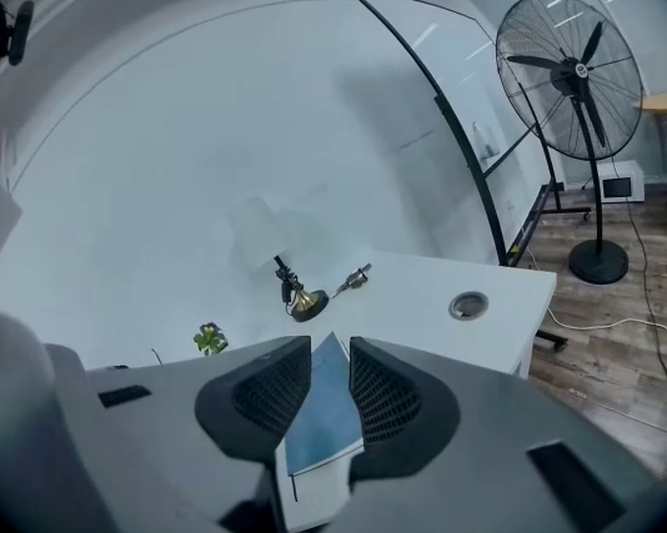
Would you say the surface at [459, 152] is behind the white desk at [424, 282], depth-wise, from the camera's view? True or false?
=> true
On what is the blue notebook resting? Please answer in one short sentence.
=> The blue notebook is resting on the white desk.
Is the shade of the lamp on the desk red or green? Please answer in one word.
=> White.
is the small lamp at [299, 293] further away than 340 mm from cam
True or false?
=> true
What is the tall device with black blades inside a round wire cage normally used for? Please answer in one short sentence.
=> It is normally used to circulate air and cool a room.
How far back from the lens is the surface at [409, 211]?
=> About 778 mm.
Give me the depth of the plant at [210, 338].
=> Its depth is about 490 mm.
